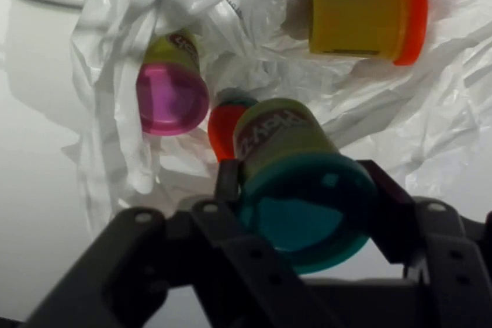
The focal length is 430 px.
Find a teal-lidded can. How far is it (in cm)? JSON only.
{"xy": [300, 176], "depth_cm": 13.9}
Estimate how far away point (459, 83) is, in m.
0.276
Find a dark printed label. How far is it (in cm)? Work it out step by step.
Pixel: (279, 119)
Opposite edges: (236, 145), (298, 113)
Span in the image = sqrt((298 - 236)^2 + (145 - 113)^2) = 70 px
True span: about 2.9 cm
Distance = focal length * true span / span in the image = 430 * 2.9 / 70 = 17.8 cm
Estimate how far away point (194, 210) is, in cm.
12.4
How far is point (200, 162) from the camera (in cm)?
29.8
